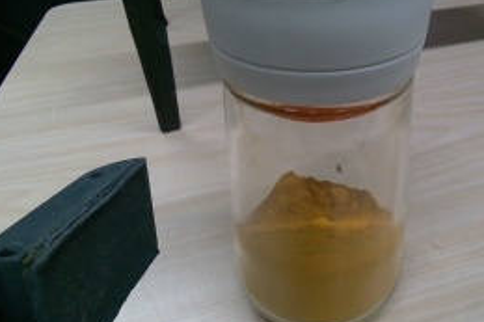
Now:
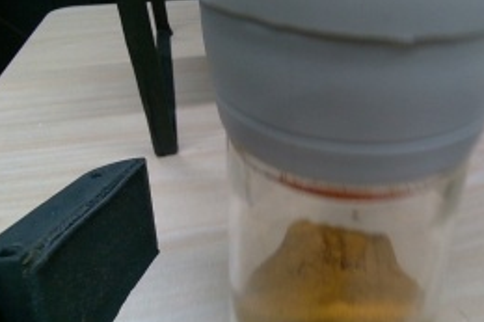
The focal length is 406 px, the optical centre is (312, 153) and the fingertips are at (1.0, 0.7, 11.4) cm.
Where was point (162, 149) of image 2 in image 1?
[167, 126]
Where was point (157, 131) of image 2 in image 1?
[161, 107]
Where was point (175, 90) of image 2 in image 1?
[175, 74]
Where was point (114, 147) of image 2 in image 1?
[122, 127]
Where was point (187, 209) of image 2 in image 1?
[192, 174]
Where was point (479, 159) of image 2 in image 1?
[453, 119]
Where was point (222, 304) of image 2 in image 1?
[227, 248]
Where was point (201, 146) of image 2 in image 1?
[202, 121]
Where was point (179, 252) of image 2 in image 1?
[188, 209]
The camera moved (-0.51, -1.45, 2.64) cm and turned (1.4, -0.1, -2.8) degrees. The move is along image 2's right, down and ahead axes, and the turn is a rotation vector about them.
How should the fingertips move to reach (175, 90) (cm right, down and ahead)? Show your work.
Same point in image 1: (175, 74)
Lens distortion: small
With the camera's turn undone = (175, 74) rotated by (-1.4, 0.1, 2.8) degrees = (180, 78)
Disparity in y = 78 - 90 = -12 px
Pixels from centre = 78 - 153 = -75 px
Depth = (focal length * move down - pixels from centre * move ahead) / disparity = (406 * (-1.45) - (-75) * 2.64) / (-12) = (-588.7 - (-198)) / (-12) = -390.7 / (-12) = 32.6 cm
Right of the camera = (x - centre x) * depth / focal length = (175 - 312) * 32.6 / 406 = -11.0 cm
Down from the camera = (y - centre y) * depth / focal length = (90 - 153) * 32.6 / 406 = -5.1 cm
From the fingertips = (right, down, depth) - fingertips = (-11.0, -5.1, 32.6) - (1.0, 0.7, 11.4) = (-12.0, -5.8, 21.2) cm
Is that point where the fingertips would close? no
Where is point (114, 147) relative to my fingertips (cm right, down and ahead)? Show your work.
Same point in image 1: (122, 127)
Lens distortion: small
With the camera's turn undone = (122, 127) rotated by (-1.4, 0.1, 2.8) degrees = (124, 128)
Disparity in y = 128 - 147 = -19 px
Pixels from centre = 128 - 153 = -25 px
Depth = (focal length * move down - pixels from centre * move ahead) / disparity = (406 * (-1.45) - (-25) * 2.64) / (-19) = (-588.7 - (-66)) / (-19) = -522.7 / (-19) = 27.5 cm
Right of the camera = (x - centre x) * depth / focal length = (114 - 312) * 27.5 / 406 = -13.4 cm
Down from the camera = (y - centre y) * depth / focal length = (147 - 153) * 27.5 / 406 = -0.4 cm
From the fingertips = (right, down, depth) - fingertips = (-13.4, -0.4, 27.5) - (1.0, 0.7, 11.4) = (-14.4, -1.1, 16.1) cm
Is that point where the fingertips would close? no
